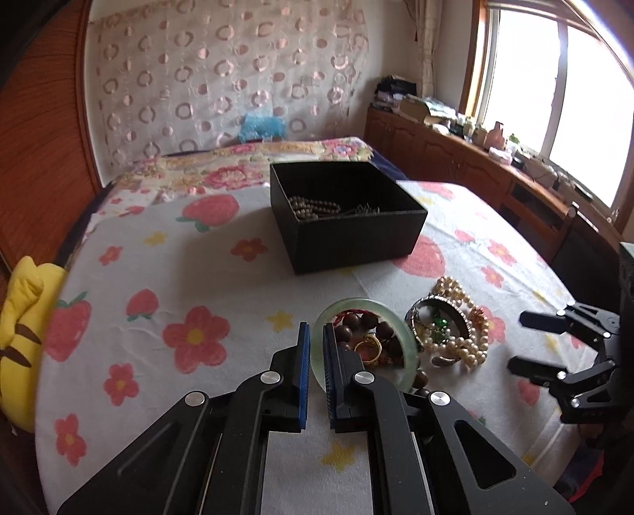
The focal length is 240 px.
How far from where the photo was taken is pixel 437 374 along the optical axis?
153 millimetres

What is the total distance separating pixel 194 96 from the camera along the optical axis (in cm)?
133.0

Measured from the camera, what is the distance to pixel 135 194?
0.76 m

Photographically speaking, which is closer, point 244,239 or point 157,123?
point 244,239

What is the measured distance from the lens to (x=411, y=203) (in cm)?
22.4

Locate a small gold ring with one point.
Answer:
[367,349]

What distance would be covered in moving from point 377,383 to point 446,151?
64.92 inches

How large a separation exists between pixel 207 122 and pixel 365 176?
1.86 m

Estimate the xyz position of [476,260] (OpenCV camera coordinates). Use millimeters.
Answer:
(195, -11, 253)

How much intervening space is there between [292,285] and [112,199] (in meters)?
0.98

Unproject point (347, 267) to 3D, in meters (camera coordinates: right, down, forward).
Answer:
(0.028, -0.001, 0.224)

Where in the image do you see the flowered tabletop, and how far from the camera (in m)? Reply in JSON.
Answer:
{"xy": [167, 277], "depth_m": 0.195}

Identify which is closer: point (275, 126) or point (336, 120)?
point (275, 126)

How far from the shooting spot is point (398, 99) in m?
1.58

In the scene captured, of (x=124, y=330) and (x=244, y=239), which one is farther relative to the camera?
(x=244, y=239)

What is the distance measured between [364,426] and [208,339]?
0.13m

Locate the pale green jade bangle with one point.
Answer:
(369, 308)

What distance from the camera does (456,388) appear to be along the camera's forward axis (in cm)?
14.5

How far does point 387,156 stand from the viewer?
6.057 feet

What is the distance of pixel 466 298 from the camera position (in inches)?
7.74
